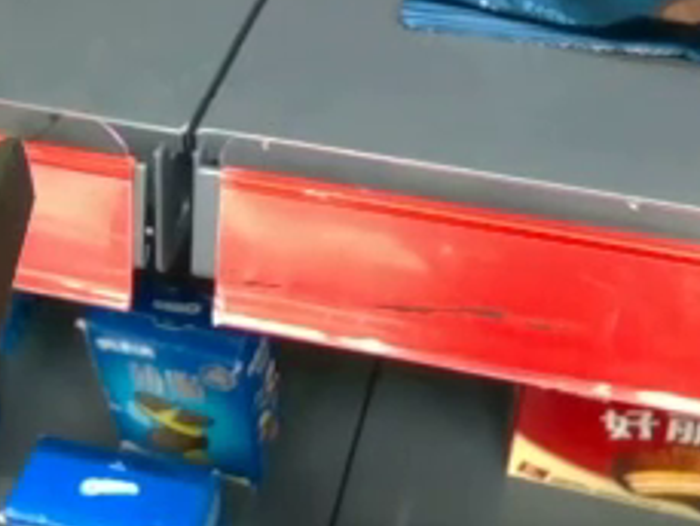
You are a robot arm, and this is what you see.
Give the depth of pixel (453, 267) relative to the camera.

The range from the camera to pixel (453, 267) is 9.4 inches.

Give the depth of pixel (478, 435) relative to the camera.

The range from the camera to pixel (478, 435) is 25.8 inches.

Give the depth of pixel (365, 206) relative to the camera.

The range from the camera to pixel (365, 206) is 9.4 inches.

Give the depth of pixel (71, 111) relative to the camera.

The range from the camera to pixel (71, 111) is 10.1 inches.

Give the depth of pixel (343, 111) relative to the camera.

The range from the camera to pixel (343, 111) is 10.0 inches.

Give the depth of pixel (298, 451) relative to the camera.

The range from the camera to pixel (298, 451) is 25.5 inches.

